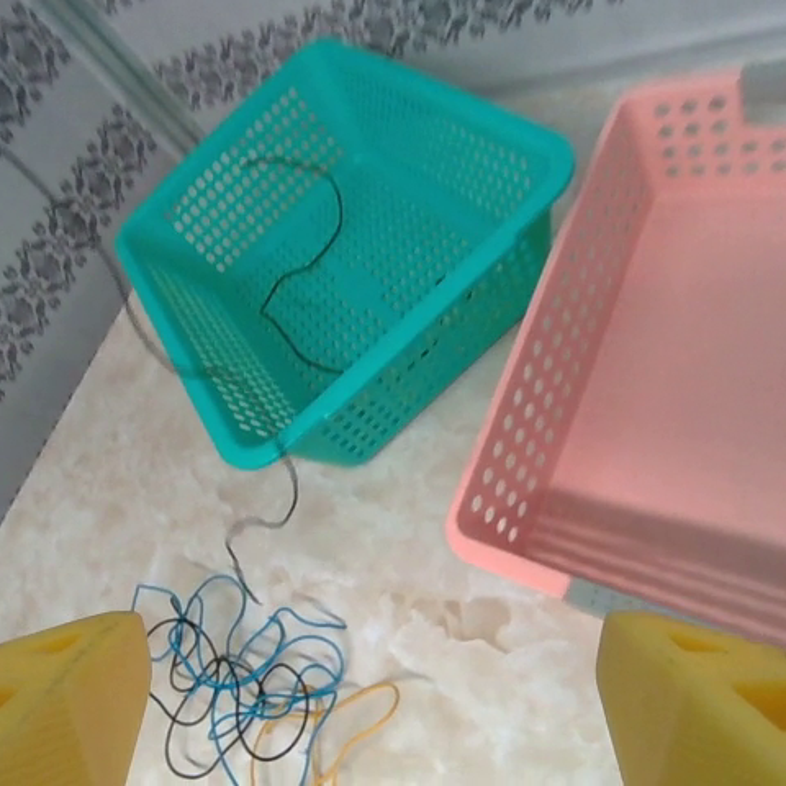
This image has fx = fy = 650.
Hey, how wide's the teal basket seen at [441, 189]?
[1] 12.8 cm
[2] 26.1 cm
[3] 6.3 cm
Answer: 2
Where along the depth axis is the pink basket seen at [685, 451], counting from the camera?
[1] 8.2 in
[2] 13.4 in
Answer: 2
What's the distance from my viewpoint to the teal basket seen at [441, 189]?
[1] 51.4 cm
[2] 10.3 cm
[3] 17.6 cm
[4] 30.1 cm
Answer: 1
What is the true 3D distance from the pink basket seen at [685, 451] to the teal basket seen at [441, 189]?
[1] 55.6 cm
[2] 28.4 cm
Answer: 2
